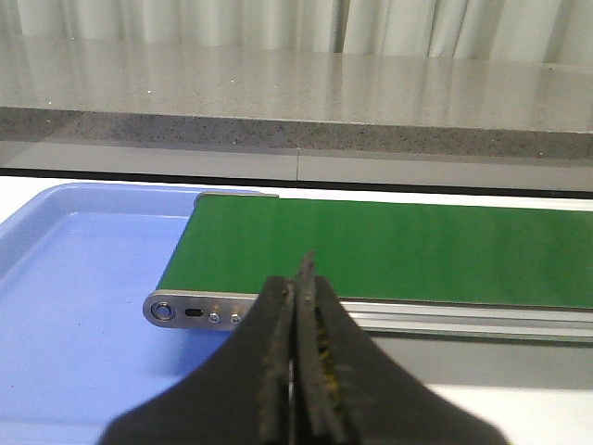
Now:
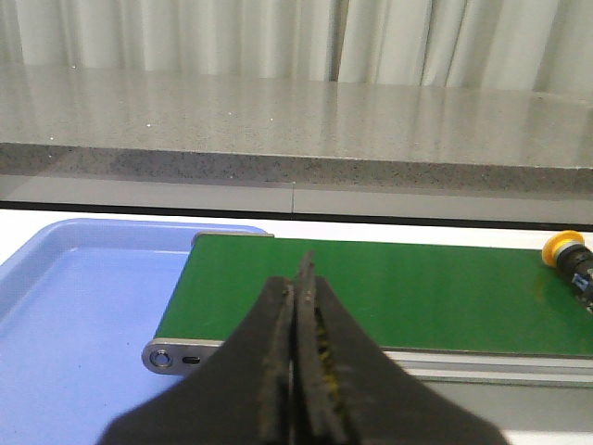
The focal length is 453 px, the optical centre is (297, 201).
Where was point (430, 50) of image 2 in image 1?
[438, 20]
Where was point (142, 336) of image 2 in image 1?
[143, 294]
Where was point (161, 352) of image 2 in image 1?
[163, 304]
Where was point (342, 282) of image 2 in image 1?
[349, 239]
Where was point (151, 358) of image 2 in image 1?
[152, 310]
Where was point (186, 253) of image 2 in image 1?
[187, 216]
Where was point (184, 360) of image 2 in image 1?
[187, 312]
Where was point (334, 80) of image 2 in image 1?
[339, 51]
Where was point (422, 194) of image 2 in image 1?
[430, 160]
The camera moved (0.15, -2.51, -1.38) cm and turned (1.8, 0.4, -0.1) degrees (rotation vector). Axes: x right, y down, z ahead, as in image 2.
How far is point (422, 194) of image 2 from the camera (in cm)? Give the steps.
Same point in image 1: (430, 160)
Lens distortion: small
Without the rotation = (430, 160) rotated by (-1.8, -0.4, 0.1) degrees = (426, 175)
Parallax in y = 175 - 194 = -19 px
Pixels from centre = 175 - 201 = -26 px
Depth = (focal length * move down - pixels from centre * move ahead) / parallax = (453 * (-2.51) - (-26) * (-1.38)) / (-19) = (-1137.03 - 35.88) / (-19) = -1172.91 / (-19) = 61.7 cm
